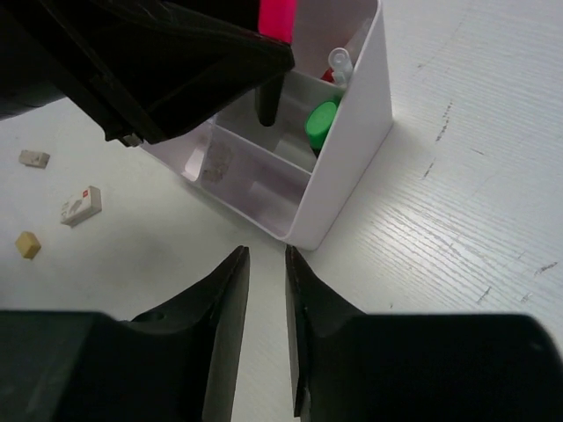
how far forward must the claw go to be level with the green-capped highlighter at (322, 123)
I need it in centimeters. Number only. 9.7
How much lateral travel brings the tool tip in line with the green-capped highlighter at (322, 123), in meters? right by 0.031
